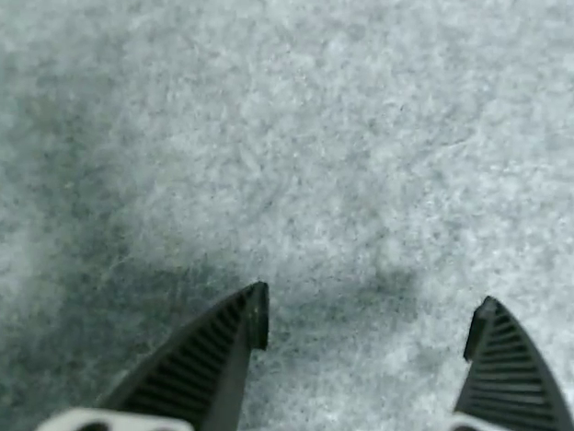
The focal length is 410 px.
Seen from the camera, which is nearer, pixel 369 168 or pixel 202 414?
pixel 202 414

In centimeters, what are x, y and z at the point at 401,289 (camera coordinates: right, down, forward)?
(3.7, 2.4, 13.3)

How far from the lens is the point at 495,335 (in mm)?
99

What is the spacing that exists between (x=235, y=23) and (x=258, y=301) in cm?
10.1

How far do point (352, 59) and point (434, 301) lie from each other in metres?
0.088

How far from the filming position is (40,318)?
0.457 feet

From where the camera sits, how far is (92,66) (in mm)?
154

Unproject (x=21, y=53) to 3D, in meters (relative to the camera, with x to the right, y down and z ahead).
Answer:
(-0.098, -0.060, 0.157)

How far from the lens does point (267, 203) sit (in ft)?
0.463

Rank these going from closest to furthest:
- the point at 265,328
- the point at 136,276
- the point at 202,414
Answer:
the point at 202,414, the point at 265,328, the point at 136,276

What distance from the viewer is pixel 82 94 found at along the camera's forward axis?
0.152 m

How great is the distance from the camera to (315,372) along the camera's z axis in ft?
0.429

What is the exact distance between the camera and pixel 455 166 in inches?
5.45

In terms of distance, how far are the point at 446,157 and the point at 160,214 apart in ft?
0.325

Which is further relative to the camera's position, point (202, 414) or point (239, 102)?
point (239, 102)

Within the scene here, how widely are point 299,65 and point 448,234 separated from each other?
78mm

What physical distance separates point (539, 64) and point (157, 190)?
14.0 cm

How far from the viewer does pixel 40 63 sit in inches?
6.12

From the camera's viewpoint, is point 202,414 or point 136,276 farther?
point 136,276

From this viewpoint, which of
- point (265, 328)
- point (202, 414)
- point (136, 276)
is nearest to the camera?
point (202, 414)

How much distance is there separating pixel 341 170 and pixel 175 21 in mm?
83

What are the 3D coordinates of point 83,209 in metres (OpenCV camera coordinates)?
(-0.070, -0.002, 0.145)

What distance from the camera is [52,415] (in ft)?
0.439
